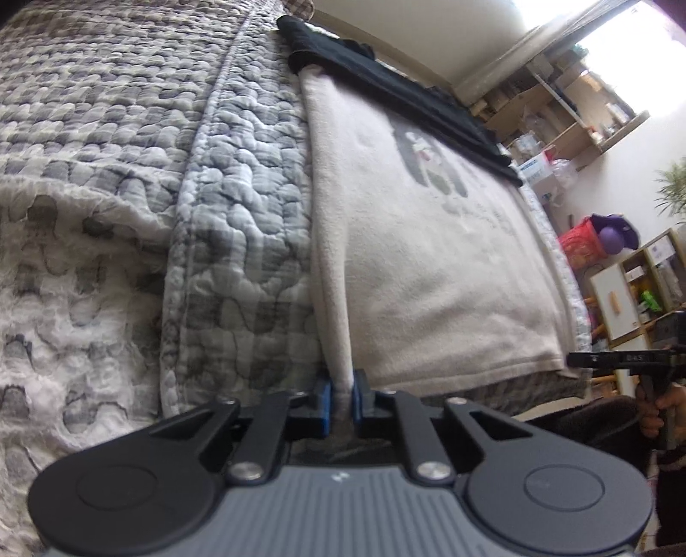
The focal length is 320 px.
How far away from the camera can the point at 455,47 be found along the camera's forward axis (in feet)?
5.876

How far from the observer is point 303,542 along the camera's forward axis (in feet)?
0.139

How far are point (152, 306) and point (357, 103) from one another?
0.857ft

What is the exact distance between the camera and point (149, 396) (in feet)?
0.411

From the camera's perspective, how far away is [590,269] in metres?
1.530

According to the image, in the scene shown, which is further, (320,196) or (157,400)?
(320,196)

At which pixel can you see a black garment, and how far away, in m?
(407, 99), 0.340 m

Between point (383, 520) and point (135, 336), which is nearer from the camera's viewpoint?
point (383, 520)

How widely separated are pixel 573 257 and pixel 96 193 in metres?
2.084

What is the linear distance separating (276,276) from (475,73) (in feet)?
9.079

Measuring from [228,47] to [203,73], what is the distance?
0.078 m

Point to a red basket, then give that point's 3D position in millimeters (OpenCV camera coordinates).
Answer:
[583, 242], at (1425, -351, 1456)

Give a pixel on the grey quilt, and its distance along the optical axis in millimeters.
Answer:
[107, 107], 155 millimeters

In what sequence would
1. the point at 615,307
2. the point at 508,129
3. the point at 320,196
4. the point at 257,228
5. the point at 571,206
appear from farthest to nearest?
the point at 508,129, the point at 571,206, the point at 615,307, the point at 320,196, the point at 257,228

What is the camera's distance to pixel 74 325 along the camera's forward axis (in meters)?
0.110

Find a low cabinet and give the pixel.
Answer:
[622,300]

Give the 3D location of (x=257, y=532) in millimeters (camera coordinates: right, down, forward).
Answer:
(-14, 40, 44)

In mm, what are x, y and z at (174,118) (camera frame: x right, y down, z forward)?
(-116, -130, 177)

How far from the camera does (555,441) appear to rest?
0.206ft

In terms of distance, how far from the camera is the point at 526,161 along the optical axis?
179.1 centimetres

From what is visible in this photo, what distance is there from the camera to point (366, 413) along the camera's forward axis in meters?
0.101

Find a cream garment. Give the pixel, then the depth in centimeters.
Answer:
(429,279), 21.3 centimeters
